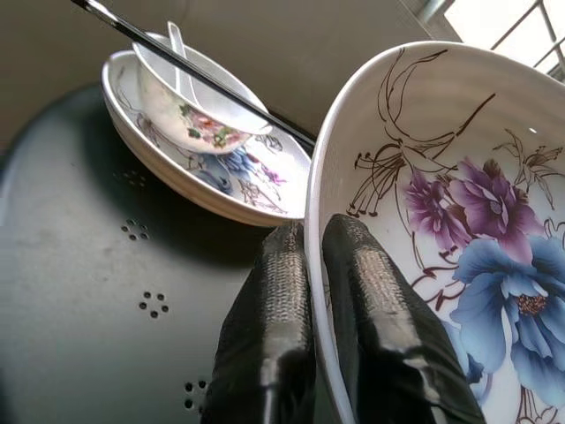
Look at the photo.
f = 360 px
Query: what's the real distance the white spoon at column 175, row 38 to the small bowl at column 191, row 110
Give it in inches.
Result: I get 4.3 in.
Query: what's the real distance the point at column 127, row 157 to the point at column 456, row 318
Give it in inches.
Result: I get 9.1 in.
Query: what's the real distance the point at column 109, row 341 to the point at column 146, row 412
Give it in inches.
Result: I get 1.4 in.
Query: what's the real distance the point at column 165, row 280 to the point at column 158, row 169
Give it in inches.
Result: I get 2.9 in.
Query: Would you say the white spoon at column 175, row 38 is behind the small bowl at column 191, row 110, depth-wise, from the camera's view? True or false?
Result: true
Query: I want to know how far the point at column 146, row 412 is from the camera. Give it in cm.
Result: The depth is 14.7 cm.
